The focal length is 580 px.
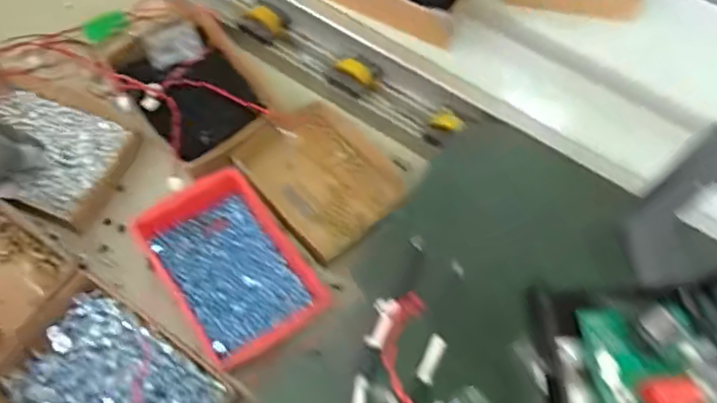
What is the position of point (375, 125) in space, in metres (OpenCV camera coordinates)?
(0.022, -0.096, 0.742)

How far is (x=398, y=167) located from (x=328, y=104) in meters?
0.120

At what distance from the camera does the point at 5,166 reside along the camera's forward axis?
579 mm

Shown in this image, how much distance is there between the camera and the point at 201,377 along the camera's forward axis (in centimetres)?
58.2

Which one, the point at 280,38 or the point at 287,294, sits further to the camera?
the point at 280,38

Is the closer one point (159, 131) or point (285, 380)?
point (285, 380)

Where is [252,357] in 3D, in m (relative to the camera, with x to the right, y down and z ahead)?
(-0.108, 0.158, 0.593)

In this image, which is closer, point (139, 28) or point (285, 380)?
point (285, 380)

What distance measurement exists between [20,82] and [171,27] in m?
0.197

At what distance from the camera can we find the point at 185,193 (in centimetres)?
65.7

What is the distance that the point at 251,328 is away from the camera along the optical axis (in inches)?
24.86

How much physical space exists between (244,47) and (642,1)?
51.8 cm

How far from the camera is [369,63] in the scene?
0.753 metres

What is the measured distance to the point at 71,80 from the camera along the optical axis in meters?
0.720

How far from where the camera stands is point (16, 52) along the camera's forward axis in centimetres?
76.2

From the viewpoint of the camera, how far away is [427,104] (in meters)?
0.735

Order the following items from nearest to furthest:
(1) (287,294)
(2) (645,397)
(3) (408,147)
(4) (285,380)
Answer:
1. (2) (645,397)
2. (4) (285,380)
3. (1) (287,294)
4. (3) (408,147)

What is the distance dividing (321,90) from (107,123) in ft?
0.886

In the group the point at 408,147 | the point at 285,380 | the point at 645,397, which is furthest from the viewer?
the point at 408,147

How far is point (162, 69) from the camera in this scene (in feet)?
2.473

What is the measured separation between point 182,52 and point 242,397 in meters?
0.435

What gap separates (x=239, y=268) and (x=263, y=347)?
10.1 cm

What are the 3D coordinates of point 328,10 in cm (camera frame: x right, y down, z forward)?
(-4.0, -25.0, 76.0)
